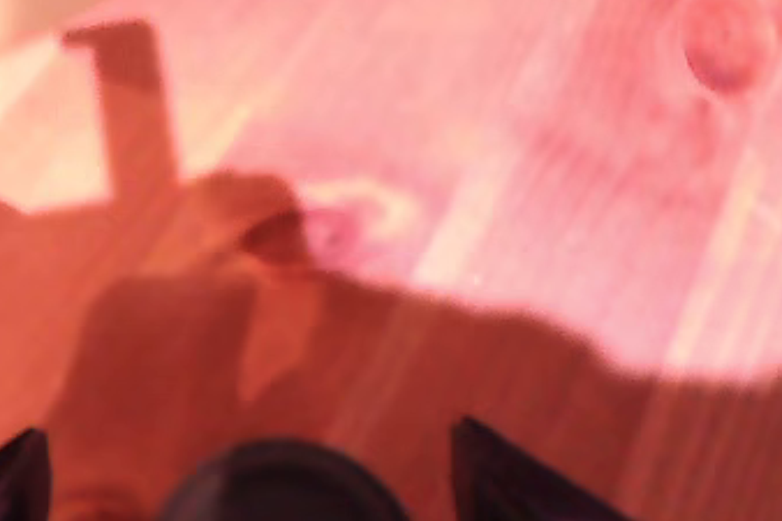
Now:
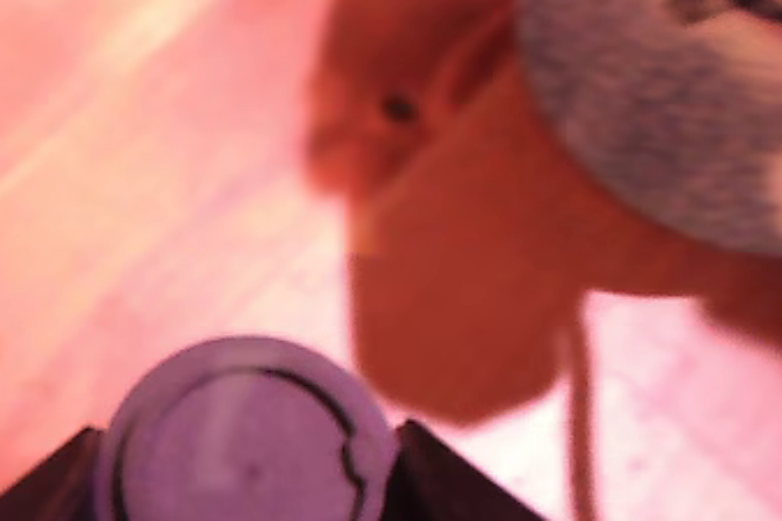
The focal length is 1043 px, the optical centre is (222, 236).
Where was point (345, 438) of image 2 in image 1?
moved
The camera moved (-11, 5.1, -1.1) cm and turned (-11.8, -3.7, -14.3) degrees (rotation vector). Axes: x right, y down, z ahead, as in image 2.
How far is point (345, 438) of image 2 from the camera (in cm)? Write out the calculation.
In image 1: it moved, so can't triangulate
Depth by eye: about 12.0 cm
